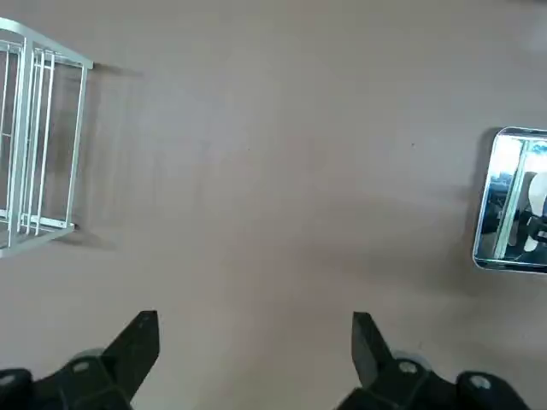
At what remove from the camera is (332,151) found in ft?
2.003

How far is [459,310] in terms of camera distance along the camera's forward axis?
651 mm

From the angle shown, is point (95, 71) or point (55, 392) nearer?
point (55, 392)

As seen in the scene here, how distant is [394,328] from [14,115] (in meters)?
0.821

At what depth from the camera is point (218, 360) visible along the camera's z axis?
66.6 centimetres

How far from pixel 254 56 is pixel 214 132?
0.152 m

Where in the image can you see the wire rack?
(38, 137)

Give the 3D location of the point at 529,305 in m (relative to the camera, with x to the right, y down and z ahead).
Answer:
(0.503, 0.189, 0.649)

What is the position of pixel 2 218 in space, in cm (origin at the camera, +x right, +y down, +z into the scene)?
(-51.4, 1.6, 62.1)

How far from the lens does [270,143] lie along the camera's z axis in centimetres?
60.9

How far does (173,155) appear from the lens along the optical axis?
2.008ft

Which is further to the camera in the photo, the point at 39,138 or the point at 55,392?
the point at 39,138

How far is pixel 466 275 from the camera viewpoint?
64.1 centimetres

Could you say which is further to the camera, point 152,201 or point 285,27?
point 152,201

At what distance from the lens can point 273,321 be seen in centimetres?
65.5

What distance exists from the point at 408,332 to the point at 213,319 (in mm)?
390

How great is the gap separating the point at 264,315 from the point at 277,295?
49 millimetres

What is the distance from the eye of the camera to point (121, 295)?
64.9 centimetres
